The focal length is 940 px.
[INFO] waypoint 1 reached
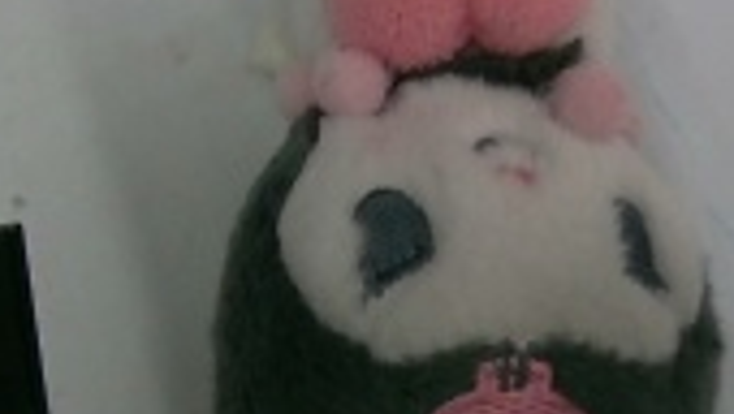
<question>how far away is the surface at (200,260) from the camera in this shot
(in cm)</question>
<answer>I'd estimate 14.8 cm.</answer>
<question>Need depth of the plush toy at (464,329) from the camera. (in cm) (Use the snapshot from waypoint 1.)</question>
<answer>It's about 9.2 cm away.</answer>
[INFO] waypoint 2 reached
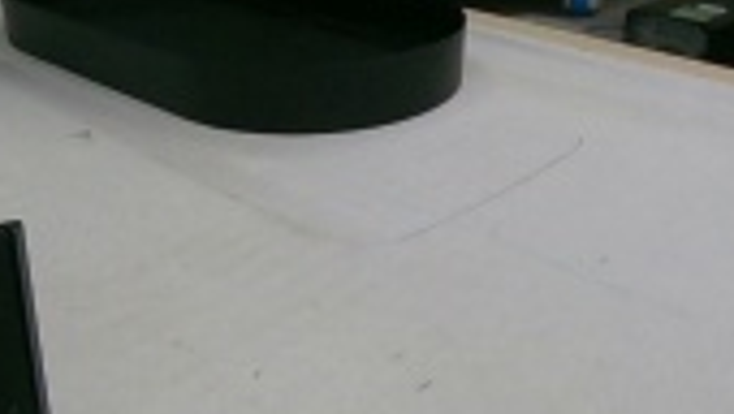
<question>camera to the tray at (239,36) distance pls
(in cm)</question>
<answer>53.0 cm from the camera.</answer>
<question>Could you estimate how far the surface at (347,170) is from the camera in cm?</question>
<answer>I'd estimate 36.6 cm.</answer>
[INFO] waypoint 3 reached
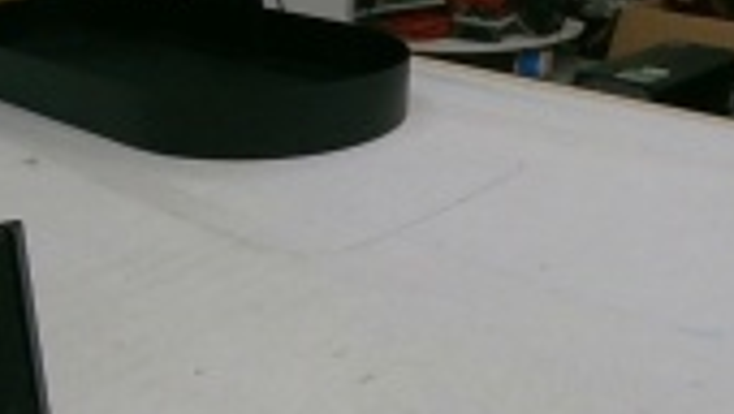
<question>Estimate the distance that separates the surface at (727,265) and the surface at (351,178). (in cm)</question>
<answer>Approximately 15.1 cm.</answer>
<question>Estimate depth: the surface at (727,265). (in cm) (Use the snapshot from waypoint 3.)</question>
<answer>Somewhere near 30.5 cm.</answer>
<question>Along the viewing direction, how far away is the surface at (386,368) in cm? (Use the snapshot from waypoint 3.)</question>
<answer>24.9 cm, roughly.</answer>
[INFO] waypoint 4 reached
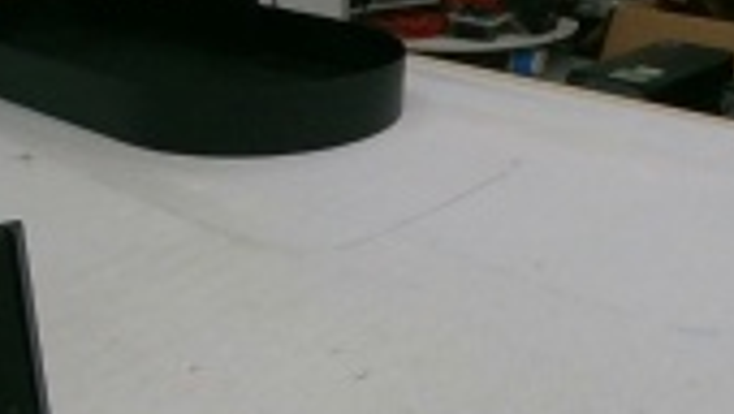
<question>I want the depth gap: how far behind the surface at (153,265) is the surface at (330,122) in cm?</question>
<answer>It's 10.4 cm deeper.</answer>
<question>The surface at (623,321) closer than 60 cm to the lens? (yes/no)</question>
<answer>Yes.</answer>
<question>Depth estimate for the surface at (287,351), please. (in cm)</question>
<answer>The surface at (287,351) sits about 25.6 cm away.</answer>
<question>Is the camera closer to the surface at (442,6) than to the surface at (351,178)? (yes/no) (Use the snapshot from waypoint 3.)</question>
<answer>No.</answer>
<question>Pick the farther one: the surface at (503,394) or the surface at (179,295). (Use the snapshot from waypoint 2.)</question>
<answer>The surface at (179,295), by depth.</answer>
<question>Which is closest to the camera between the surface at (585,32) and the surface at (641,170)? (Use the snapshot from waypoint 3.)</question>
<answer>Pretty sure it's the surface at (641,170).</answer>
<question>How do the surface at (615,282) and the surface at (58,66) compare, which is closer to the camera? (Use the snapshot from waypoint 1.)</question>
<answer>The surface at (615,282) is closer.</answer>
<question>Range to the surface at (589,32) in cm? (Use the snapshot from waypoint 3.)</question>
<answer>The surface at (589,32) sits about 316.8 cm away.</answer>
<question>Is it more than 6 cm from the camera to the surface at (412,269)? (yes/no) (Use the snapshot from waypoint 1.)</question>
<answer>Yes.</answer>
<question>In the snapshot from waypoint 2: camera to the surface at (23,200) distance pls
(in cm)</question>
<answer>About 34.7 cm.</answer>
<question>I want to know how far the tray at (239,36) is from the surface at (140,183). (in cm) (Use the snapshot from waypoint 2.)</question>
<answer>About 19.3 cm apart.</answer>
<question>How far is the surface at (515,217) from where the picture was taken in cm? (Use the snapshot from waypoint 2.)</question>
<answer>Somewhere near 32.8 cm.</answer>
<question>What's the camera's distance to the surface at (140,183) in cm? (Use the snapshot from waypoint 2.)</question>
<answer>I'd say 35.8 cm.</answer>
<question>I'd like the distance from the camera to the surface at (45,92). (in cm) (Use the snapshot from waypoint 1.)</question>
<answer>About 15.6 cm.</answer>
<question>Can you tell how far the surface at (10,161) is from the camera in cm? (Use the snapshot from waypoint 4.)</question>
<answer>About 39.8 cm.</answer>
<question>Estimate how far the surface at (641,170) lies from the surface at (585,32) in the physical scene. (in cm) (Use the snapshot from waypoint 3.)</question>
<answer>They're about 289.3 cm apart.</answer>
